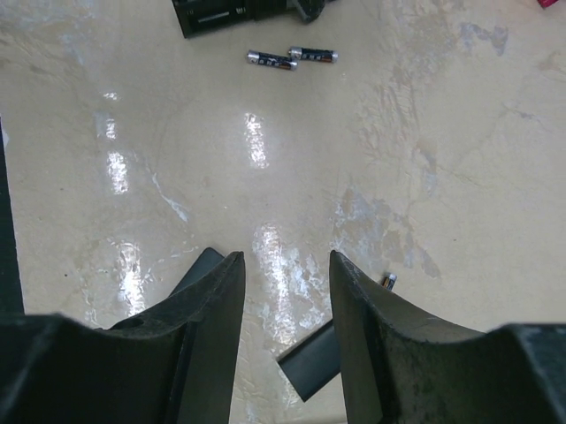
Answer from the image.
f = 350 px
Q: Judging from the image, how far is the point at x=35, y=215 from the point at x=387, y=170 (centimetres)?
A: Around 28.8 cm.
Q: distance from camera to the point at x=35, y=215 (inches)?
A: 10.1 in.
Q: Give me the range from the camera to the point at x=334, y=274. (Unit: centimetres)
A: That's 12.9 cm.
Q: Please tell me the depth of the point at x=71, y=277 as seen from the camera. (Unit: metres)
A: Approximately 0.259 m.
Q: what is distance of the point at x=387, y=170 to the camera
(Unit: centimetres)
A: Its depth is about 31.5 cm.
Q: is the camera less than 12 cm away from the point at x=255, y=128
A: no
